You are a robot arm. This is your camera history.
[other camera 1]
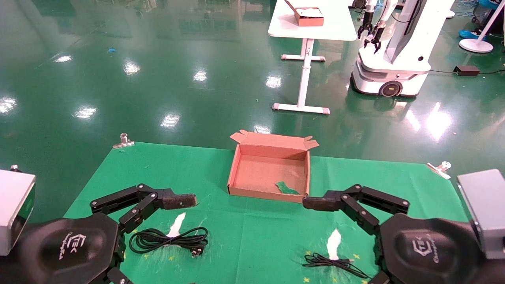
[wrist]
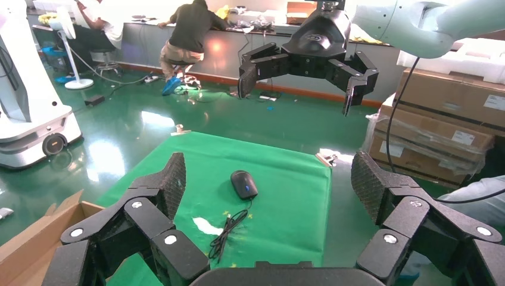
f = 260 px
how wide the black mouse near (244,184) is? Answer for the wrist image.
About 0.060m.
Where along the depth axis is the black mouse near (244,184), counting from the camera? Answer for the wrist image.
About 0.717m.
